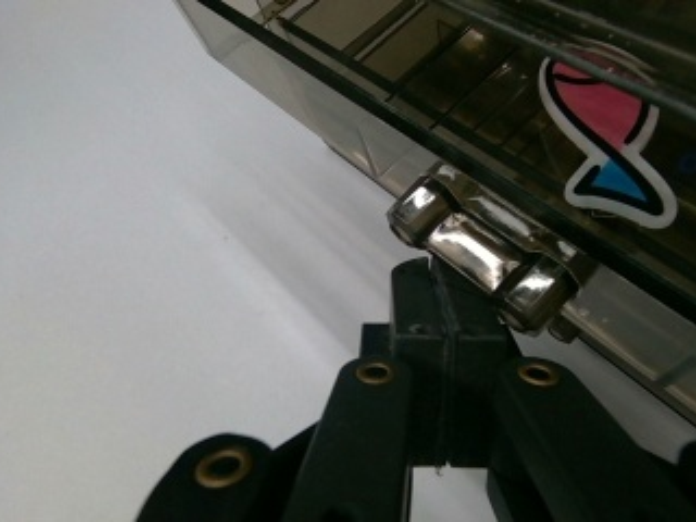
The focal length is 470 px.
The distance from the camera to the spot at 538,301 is 7 centimetres.
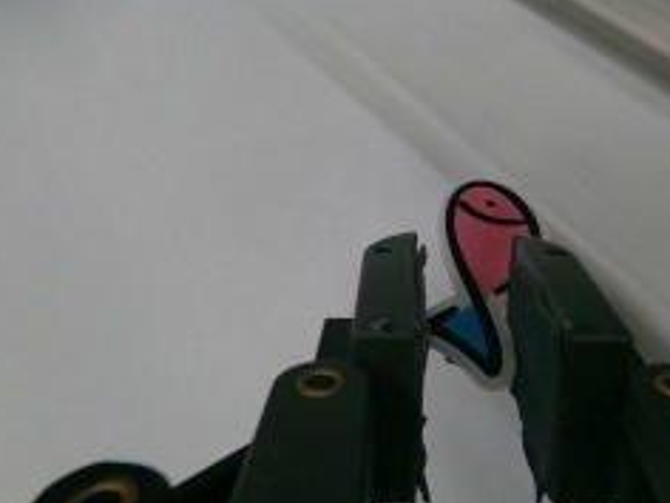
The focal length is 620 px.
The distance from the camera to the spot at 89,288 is 20 centimetres.
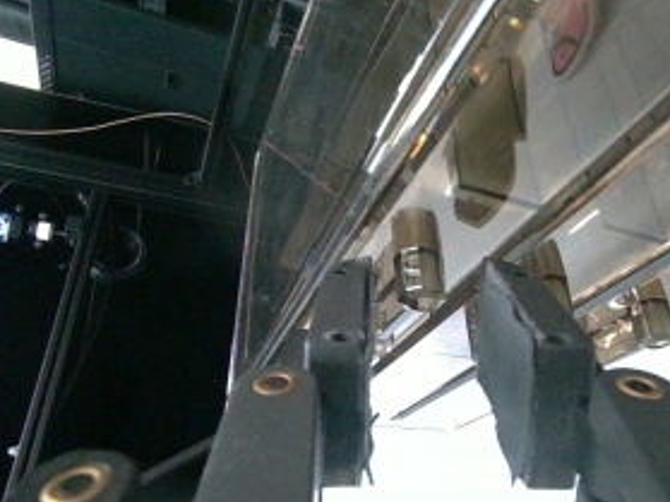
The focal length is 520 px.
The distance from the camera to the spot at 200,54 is 121 centimetres.
